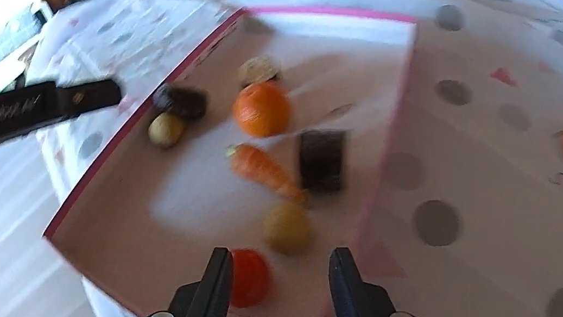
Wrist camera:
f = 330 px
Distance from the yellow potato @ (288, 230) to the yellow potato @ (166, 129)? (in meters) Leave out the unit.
0.128
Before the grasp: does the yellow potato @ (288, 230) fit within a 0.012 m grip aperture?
no
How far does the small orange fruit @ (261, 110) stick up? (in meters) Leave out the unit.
0.035
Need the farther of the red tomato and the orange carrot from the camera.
orange carrot
